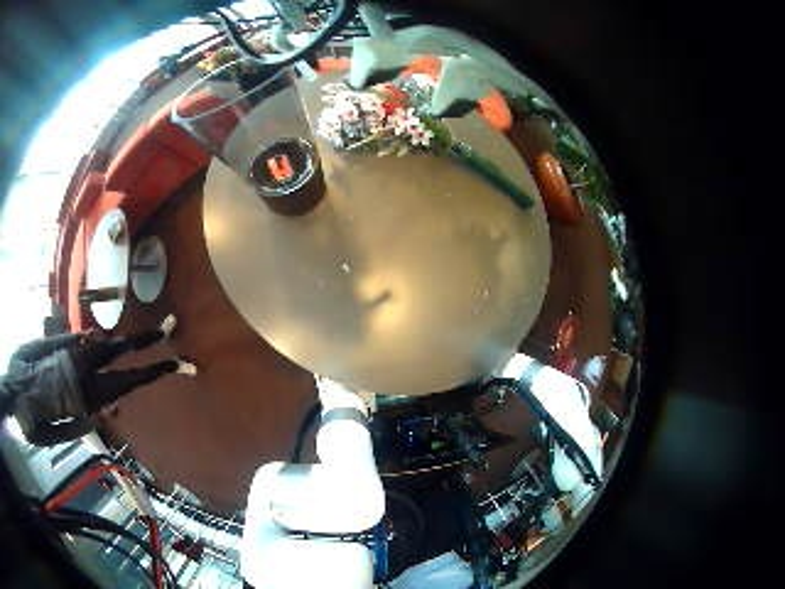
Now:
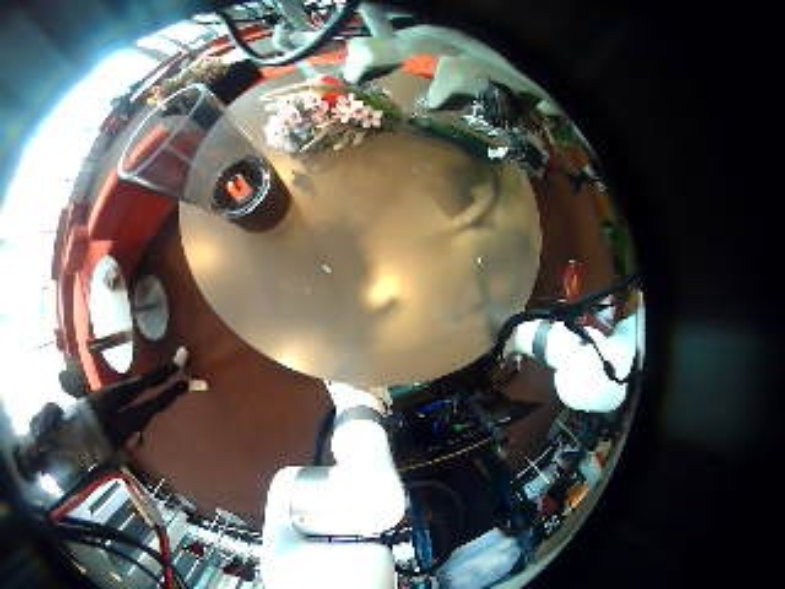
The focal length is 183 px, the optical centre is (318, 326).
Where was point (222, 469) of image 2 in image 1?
[187, 446]
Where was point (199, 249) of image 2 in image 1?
[219, 218]
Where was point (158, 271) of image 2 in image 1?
[163, 233]
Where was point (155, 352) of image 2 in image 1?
[144, 314]
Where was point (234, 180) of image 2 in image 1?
[277, 158]
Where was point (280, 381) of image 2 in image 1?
[264, 369]
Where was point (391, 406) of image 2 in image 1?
[374, 413]
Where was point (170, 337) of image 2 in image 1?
[162, 302]
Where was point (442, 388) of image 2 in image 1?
[424, 406]
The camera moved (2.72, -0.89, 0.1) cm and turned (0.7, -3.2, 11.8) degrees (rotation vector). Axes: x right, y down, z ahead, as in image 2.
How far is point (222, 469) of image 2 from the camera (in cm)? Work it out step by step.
Match in image 1: (187, 446)
Lens distortion: too large to triangulate
Depth ≈ 164.7 cm
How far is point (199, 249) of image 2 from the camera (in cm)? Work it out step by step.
Match in image 1: (219, 218)
Lens distortion: too large to triangulate
Depth ≈ 34.2 cm
